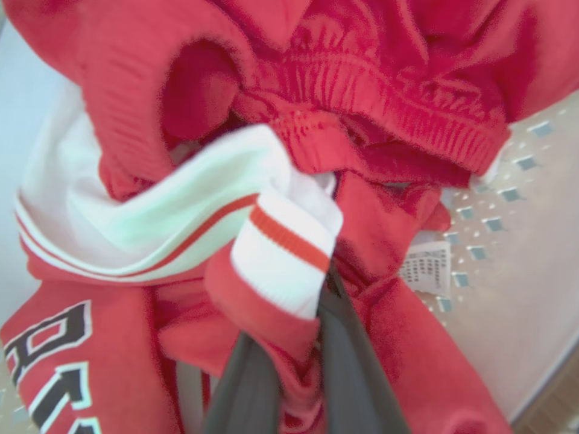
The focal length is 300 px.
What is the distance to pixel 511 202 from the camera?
9.9 centimetres

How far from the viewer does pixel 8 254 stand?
14.2cm

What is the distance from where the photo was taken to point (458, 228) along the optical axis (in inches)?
4.42

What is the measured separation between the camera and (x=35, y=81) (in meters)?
0.127

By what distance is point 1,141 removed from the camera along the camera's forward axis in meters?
0.129

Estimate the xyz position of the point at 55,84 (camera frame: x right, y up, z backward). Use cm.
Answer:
(-10.3, 5.8, -12.9)

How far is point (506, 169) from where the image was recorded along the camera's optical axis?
10.3 cm

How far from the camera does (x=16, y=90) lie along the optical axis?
126mm

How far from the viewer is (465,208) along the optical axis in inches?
4.42

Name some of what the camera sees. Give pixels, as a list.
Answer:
- white care tag (424, 268)
- white striped cuff (283, 253)
- clothing (332, 90)
